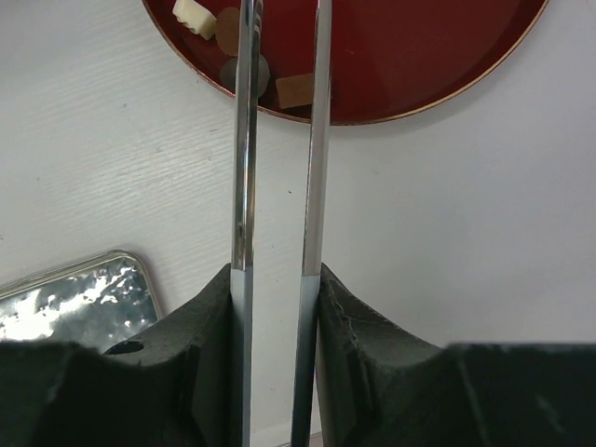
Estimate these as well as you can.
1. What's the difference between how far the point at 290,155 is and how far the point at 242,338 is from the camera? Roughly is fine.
around 183 mm
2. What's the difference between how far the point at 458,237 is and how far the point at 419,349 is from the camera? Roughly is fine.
around 222 mm
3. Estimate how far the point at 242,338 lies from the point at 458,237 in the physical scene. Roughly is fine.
around 226 mm
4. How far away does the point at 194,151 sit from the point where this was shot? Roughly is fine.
around 295 mm
